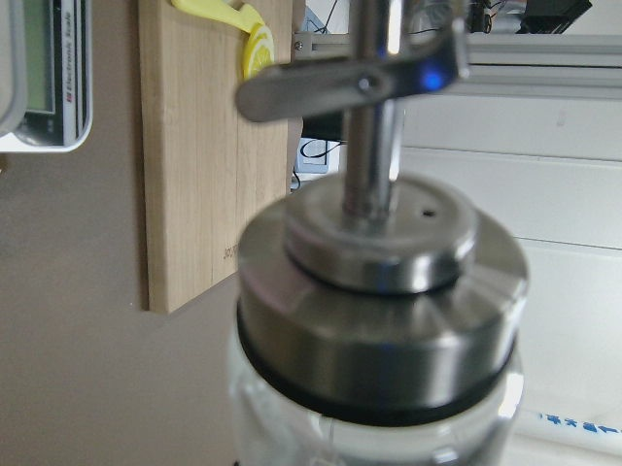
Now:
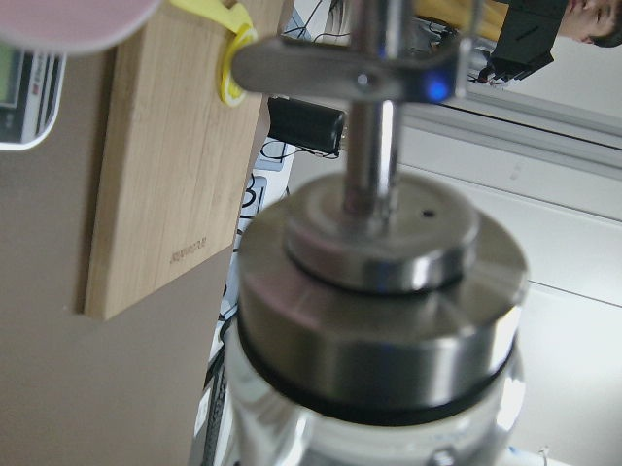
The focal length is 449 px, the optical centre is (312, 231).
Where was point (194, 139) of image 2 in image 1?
[227, 138]
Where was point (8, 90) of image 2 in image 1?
[45, 99]
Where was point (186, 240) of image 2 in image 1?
[236, 236]
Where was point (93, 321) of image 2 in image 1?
[159, 317]
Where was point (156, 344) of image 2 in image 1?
[226, 341]
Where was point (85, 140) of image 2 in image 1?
[124, 146]
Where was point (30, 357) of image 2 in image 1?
[107, 350]
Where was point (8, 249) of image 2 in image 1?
[71, 248]
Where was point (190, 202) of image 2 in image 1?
[234, 199]
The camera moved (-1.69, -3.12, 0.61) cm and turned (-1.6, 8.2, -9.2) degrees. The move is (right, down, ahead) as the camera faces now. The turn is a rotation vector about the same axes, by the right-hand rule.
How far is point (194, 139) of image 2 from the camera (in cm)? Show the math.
Match in image 1: (227, 138)
Lens distortion: small
Without the rotation = (227, 138) rotated by (1.6, -8.2, 9.2) degrees = (176, 103)
Parallax in y = 103 - 139 = -36 px
Pixels from centre = 103 - 231 = -128 px
Depth = (focal length * move down - pixels from centre * move ahead) / parallax = (449 * (-3.12) - (-128) * 0.61) / (-36) = (-1400.88 - (-78.08)) / (-36) = -1322.8 / (-36) = 36.7 cm
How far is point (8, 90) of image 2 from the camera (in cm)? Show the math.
Match in image 1: (45, 99)
Lens distortion: small
Without the rotation = (45, 99) rotated by (1.6, -8.2, 9.2) degrees = (-24, 20)
Parallax in y = 20 - 90 = -70 px
Pixels from centre = 20 - 231 = -211 px
Depth = (focal length * move down - pixels from centre * move ahead) / parallax = (449 * (-3.12) - (-211) * 0.61) / (-70) = (-1400.88 - (-128.71)) / (-70) = -1272.17 / (-70) = 18.2 cm
